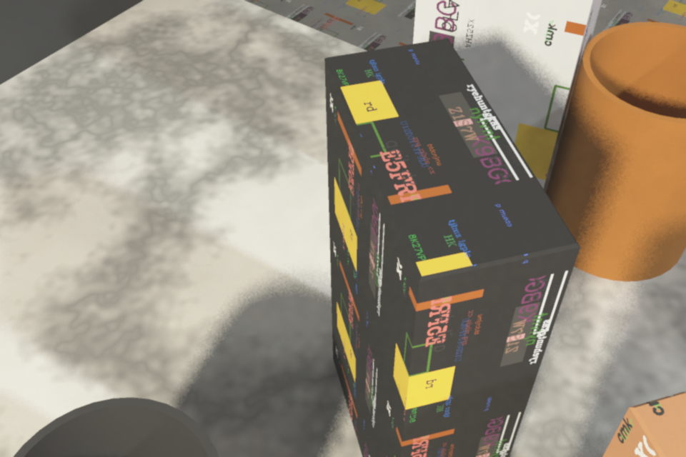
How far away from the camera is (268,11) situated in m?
0.55

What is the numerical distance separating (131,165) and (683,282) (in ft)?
1.01

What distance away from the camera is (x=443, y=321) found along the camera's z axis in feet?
0.61

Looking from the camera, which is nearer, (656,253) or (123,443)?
(123,443)

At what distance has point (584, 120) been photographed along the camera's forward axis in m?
0.34

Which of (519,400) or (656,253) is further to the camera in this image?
(656,253)

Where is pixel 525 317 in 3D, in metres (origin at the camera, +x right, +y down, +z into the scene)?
(0.047, 0.023, 0.194)

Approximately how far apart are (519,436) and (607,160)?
0.13 metres

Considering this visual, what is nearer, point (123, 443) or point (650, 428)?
point (650, 428)

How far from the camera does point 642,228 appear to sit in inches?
13.91

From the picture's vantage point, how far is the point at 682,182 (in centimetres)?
33.1

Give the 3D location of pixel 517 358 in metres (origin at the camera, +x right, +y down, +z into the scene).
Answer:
(0.048, 0.036, 0.209)

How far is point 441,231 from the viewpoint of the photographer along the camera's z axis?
181 mm

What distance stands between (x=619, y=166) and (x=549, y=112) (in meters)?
0.04

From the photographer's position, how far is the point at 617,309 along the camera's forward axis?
37.0 centimetres

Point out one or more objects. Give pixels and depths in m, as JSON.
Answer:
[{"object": "box", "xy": [434, 256], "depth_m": 0.175}]

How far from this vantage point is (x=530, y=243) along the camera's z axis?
178 millimetres

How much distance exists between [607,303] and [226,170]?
0.22m
